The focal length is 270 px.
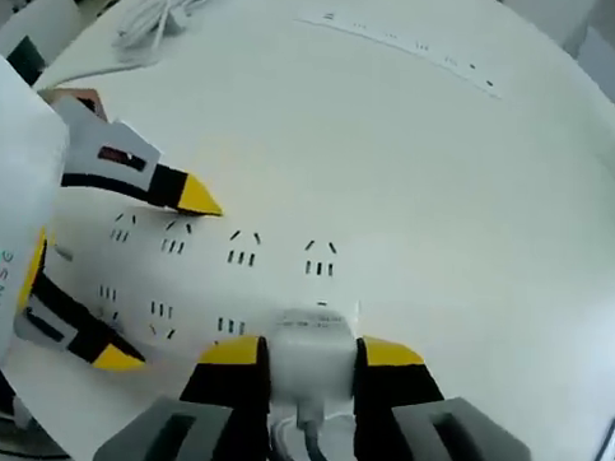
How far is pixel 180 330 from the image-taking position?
0.147 m

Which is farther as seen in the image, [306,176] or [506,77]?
[506,77]

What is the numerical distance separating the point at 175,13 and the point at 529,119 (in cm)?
48.1

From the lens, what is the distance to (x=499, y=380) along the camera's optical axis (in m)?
0.158

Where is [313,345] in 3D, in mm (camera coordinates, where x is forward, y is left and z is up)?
(92, -2, -42)

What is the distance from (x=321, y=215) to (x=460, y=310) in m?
0.129

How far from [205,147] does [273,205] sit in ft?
0.257

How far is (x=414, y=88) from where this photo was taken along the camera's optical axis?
23.3 centimetres

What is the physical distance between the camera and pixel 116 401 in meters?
0.141

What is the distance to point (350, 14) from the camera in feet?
0.888

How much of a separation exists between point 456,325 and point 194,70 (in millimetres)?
337

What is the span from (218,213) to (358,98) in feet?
0.529

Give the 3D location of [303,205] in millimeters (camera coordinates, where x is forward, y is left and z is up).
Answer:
(191, 3, 18)

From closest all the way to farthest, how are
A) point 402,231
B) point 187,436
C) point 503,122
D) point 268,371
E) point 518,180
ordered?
point 187,436, point 268,371, point 402,231, point 518,180, point 503,122

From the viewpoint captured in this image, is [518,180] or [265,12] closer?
[518,180]

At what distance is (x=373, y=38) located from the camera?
255mm

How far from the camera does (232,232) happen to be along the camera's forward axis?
0.174m

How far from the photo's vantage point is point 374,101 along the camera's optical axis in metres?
0.223

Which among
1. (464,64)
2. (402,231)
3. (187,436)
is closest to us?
(187,436)

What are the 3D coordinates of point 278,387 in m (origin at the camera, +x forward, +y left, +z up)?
(0.087, 0.011, -0.058)

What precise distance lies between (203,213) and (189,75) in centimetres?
17.1

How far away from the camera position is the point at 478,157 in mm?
214

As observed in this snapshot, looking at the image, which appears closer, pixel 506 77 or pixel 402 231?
pixel 402 231
